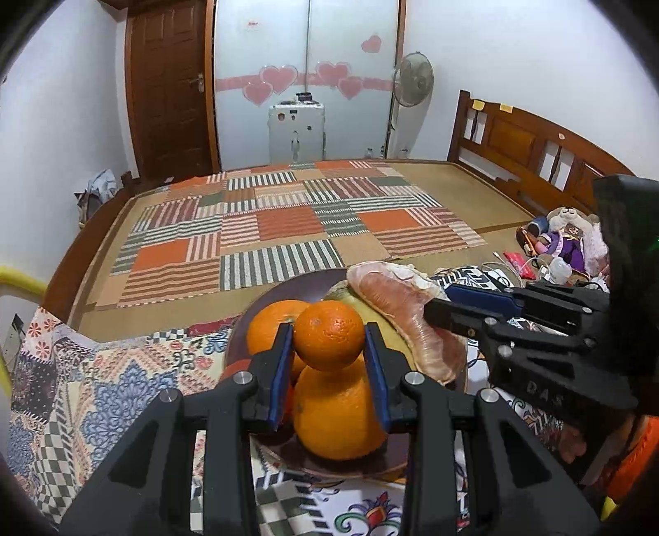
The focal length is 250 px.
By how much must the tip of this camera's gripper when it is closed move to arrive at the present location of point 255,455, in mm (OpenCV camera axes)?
(-55, 104, 11)

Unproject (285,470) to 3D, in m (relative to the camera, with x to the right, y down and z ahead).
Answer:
(-0.032, 0.145, 0.134)

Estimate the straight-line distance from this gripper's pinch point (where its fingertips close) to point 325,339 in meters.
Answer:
0.027

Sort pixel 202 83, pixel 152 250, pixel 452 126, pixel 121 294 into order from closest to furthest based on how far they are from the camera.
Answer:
1. pixel 121 294
2. pixel 152 250
3. pixel 452 126
4. pixel 202 83

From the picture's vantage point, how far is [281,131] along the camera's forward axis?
1.457 meters

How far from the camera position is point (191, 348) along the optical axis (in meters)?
0.209

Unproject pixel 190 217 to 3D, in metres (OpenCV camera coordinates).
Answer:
(-0.475, -0.164, 0.757)

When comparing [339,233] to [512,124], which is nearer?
[339,233]

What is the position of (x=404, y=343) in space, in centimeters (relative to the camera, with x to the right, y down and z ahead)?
(4.9, 5.2, 15.9)

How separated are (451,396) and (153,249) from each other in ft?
2.634

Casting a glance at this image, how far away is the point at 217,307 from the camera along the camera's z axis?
48.5 centimetres

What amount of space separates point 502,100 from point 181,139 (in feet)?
8.641

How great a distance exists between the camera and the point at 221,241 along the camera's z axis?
66.0cm

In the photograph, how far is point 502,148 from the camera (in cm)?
107.3

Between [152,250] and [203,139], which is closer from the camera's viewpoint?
[152,250]

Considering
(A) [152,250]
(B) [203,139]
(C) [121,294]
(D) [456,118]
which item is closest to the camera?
(C) [121,294]

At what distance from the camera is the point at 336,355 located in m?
0.104

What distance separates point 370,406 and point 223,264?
0.557 meters

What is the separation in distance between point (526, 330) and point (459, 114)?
1.719 m

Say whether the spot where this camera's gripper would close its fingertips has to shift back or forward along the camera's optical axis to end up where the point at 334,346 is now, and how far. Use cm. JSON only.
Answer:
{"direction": "back", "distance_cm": 2.7}

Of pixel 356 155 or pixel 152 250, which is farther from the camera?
pixel 356 155

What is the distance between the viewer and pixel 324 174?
1.069m

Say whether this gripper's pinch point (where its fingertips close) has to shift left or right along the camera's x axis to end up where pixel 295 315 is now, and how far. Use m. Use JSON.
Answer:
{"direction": "left", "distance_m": 0.024}

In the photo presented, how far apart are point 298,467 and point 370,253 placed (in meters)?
0.561

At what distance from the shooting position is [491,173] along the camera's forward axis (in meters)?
1.215

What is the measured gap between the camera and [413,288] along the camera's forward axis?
172 mm

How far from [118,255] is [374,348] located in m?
0.852
